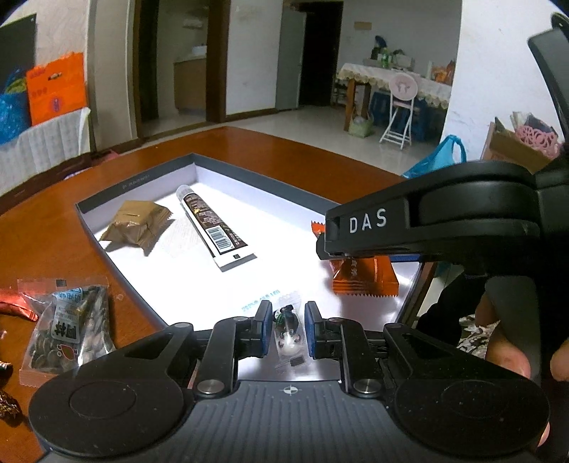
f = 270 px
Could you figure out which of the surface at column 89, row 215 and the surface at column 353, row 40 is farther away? The surface at column 353, row 40.
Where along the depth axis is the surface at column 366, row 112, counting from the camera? 2.85m.
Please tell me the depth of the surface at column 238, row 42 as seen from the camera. 2.28m.
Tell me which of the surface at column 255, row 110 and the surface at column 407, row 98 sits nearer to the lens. The surface at column 407, row 98.
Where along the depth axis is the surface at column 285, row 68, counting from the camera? 3.02m.
